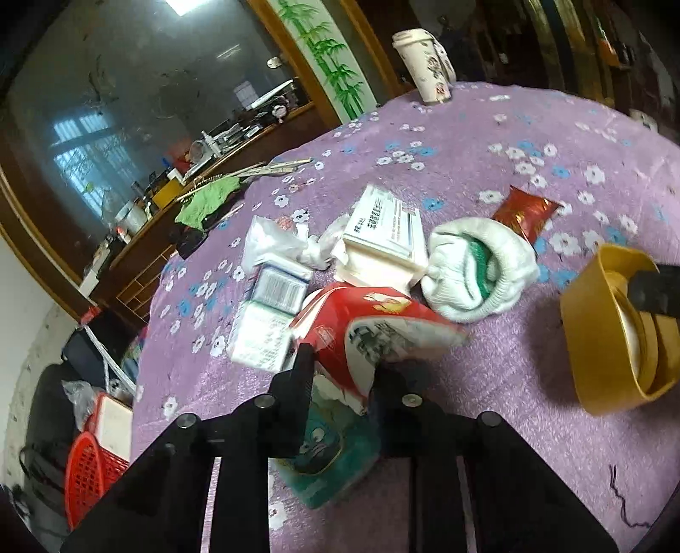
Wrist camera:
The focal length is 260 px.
Query: how far away is the purple flowered tablecloth at (531, 140) from the camera in this shot
Use inches. A rough figure will do.
Result: Depth: 9 in.
Query: How far from the camera would you say the teal packet at (327, 451) is, in inches? A rough figure will do.
Result: Depth: 4 in.
Query: Find the distance between pixel (129, 322) and the camera. Use inches. A rough figure will do.
Result: Its depth is about 37 in.
